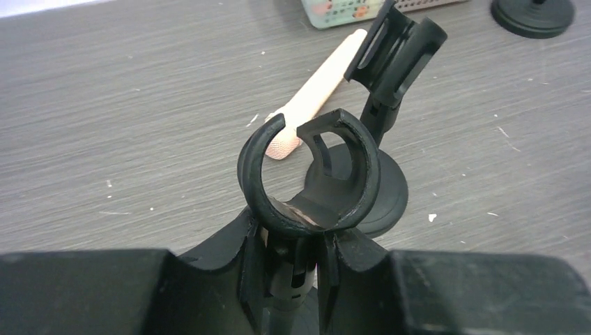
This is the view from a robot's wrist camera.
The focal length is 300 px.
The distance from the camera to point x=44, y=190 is 351 millimetres.
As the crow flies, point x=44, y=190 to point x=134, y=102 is 152 millimetres.
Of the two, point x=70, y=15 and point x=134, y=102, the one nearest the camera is point x=134, y=102.
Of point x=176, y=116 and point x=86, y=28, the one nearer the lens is point x=176, y=116.
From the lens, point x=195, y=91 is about 415 millimetres away.
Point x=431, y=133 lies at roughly 370 millimetres from the camera.
